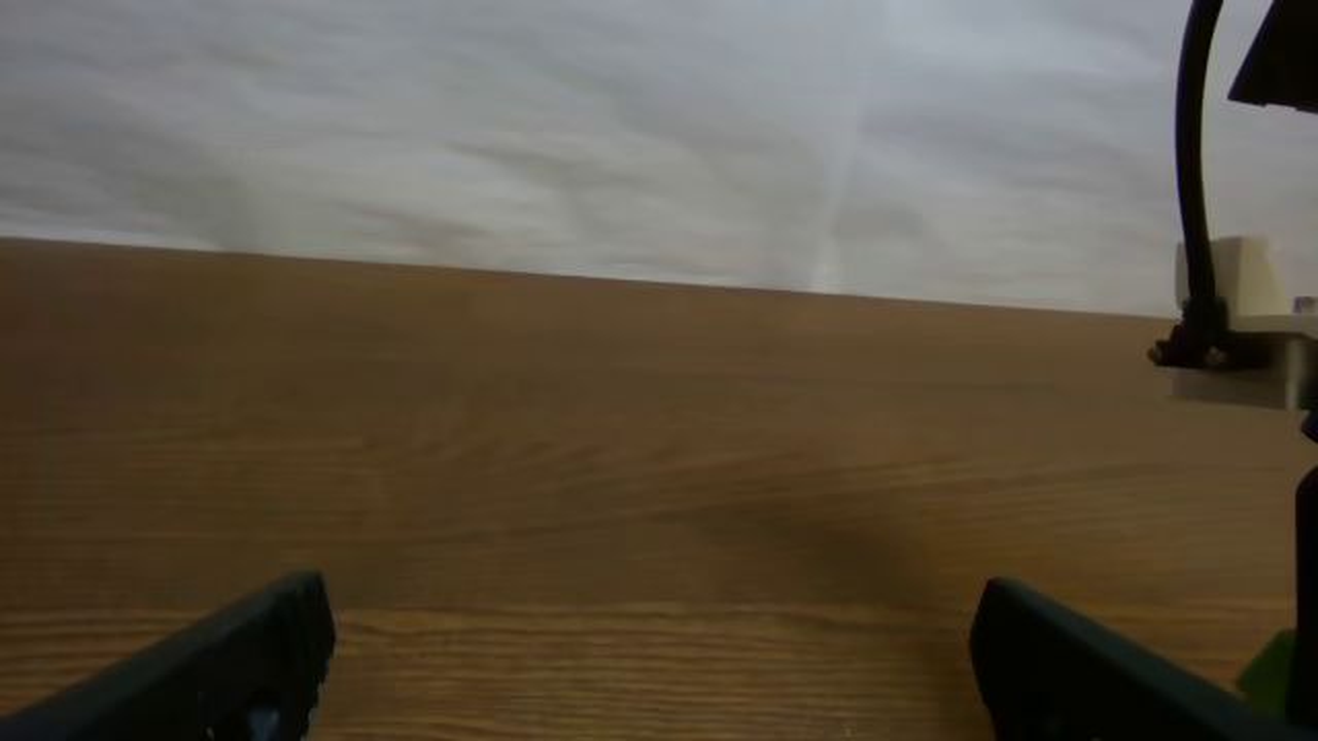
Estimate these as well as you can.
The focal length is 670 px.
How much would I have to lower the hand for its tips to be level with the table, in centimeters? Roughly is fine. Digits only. 17
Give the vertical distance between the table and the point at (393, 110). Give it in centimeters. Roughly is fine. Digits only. 14
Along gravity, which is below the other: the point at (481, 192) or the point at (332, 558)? point at (332, 558)
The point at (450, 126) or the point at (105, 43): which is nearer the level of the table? point at (450, 126)
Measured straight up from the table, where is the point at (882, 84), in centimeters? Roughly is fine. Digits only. 20
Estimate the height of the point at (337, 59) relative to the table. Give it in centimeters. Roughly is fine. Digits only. 17
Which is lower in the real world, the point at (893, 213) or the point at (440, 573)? point at (440, 573)
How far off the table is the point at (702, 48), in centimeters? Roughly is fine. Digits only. 21
